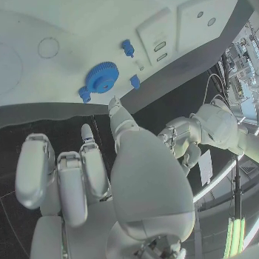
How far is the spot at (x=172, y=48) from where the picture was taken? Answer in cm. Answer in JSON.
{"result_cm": 17.6}
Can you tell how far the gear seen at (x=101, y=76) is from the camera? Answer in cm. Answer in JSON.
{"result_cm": 14.7}
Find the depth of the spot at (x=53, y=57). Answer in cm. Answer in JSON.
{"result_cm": 8.2}
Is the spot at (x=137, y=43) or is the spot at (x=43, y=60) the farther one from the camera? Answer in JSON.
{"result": "spot at (x=137, y=43)"}
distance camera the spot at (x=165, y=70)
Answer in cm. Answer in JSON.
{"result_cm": 28.8}
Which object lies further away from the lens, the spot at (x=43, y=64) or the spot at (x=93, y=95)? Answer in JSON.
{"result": "spot at (x=93, y=95)"}
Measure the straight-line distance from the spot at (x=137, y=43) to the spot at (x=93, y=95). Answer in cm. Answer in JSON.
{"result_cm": 13.7}
